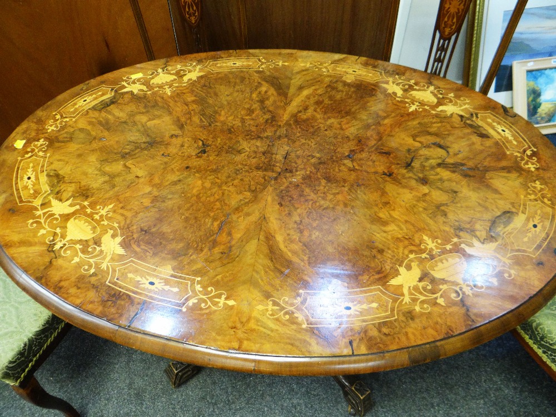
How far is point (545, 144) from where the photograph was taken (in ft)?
3.76

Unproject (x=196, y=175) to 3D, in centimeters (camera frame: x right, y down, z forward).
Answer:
(-22, -9, 110)

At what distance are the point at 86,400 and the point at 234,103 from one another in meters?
1.14

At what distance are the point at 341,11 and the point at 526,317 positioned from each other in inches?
76.5

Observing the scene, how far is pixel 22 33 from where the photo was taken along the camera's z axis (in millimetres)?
1786

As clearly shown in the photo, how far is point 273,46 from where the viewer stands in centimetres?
242

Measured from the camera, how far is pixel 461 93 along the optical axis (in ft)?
4.43

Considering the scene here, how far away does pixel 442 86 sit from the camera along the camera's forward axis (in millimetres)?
1384

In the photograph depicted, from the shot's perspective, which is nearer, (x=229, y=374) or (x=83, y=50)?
(x=229, y=374)

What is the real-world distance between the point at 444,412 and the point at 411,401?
110mm

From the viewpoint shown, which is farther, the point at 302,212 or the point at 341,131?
the point at 341,131

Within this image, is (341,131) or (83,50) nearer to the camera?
(341,131)

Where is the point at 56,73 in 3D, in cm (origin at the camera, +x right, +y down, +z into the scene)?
(-108, -66, 199)

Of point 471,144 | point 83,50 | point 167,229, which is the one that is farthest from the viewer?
point 83,50

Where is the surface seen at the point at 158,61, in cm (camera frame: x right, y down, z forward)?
(-45, -55, 153)

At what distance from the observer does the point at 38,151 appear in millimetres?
1142

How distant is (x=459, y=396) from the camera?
141cm

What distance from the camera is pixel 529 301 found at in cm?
80

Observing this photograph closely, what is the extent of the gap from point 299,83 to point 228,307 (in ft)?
3.01

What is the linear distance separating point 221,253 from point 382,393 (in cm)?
90

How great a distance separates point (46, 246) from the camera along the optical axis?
0.91m

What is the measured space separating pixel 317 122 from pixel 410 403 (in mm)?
1009

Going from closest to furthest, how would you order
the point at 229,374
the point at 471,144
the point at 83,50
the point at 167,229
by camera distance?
the point at 167,229
the point at 471,144
the point at 229,374
the point at 83,50
